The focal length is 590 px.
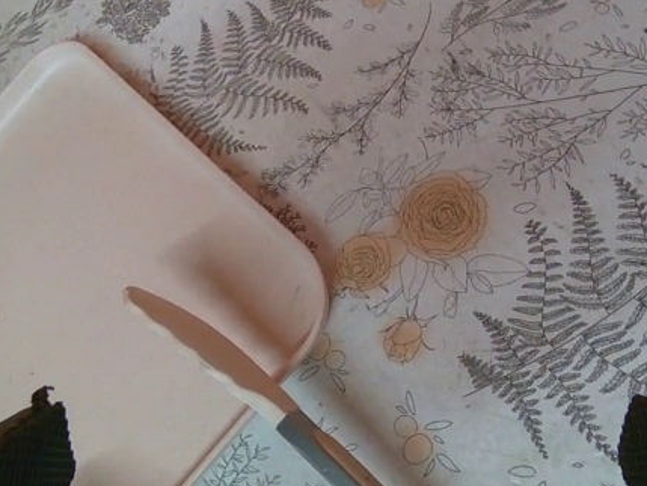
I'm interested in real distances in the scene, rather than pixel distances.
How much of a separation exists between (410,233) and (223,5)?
0.185 m

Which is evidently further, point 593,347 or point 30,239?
point 30,239

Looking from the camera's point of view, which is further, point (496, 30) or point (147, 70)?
point (147, 70)

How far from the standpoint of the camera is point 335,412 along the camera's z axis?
0.254m

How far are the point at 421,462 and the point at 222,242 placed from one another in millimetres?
139

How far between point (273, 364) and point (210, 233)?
0.250 ft

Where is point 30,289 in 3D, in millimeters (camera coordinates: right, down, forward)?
(-163, 26, 330)

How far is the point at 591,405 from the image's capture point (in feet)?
0.721

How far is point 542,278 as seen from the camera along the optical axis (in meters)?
0.239

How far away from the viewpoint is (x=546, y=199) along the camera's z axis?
24.7 centimetres

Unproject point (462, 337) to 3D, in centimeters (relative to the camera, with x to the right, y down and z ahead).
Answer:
(5.8, 3.9, 24.4)

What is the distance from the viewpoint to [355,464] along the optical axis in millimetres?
221

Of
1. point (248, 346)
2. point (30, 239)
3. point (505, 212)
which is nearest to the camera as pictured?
point (505, 212)

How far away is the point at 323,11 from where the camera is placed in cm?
31.7

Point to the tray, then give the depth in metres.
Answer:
(30, 243), 0.340 metres

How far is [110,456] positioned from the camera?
282 millimetres

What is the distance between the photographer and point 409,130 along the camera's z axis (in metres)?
0.279
